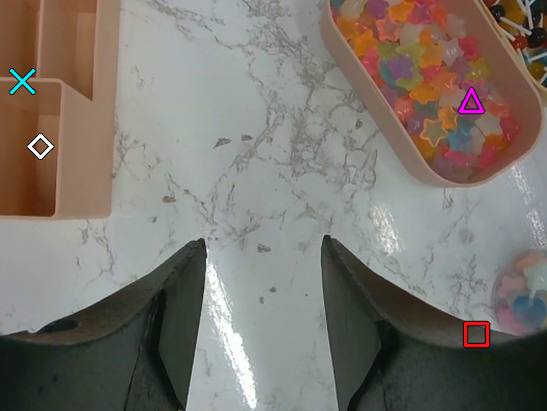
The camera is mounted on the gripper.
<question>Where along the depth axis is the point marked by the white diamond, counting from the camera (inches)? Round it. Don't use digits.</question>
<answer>Thirteen inches.</answer>
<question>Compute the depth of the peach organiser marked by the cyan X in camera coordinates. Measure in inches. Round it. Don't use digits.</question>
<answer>Nine inches.</answer>
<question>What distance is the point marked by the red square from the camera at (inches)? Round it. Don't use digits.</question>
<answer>Three inches.</answer>
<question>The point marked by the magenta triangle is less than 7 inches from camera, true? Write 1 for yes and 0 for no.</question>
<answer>0</answer>
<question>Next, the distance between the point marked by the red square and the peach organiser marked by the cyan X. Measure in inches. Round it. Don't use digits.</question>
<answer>Ten inches.</answer>
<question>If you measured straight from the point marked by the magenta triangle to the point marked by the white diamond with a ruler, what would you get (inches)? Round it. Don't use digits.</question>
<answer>Fourteen inches.</answer>
